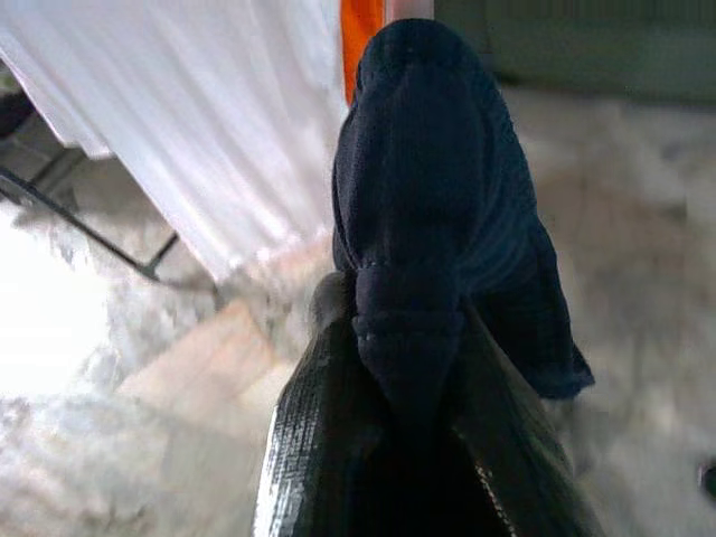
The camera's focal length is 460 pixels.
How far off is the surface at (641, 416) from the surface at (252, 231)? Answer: The segment joining the surface at (252, 231) and the surface at (641, 416) has a length of 74.5cm.
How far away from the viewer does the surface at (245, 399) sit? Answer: The image puts the surface at (245, 399) at a depth of 88.6cm.
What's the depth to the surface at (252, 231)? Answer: In this image, the depth of the surface at (252, 231) is roughly 88.4cm.
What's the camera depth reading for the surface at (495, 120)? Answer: The surface at (495, 120) has a depth from the camera of 7.7cm.
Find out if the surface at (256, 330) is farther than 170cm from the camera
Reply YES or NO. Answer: NO
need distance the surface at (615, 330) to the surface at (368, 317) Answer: The actual distance between the surface at (615, 330) and the surface at (368, 317) is close to 88.2cm.
